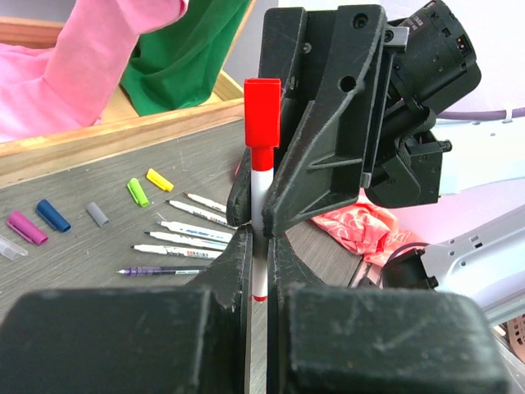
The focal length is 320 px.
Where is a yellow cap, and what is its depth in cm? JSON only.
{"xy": [157, 180], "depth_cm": 45.7}
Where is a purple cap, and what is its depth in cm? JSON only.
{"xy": [17, 221], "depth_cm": 31.5}
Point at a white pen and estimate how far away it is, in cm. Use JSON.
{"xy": [175, 238], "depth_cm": 41.0}
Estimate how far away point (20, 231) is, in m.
0.316
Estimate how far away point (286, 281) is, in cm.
8.5
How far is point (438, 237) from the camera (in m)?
0.684
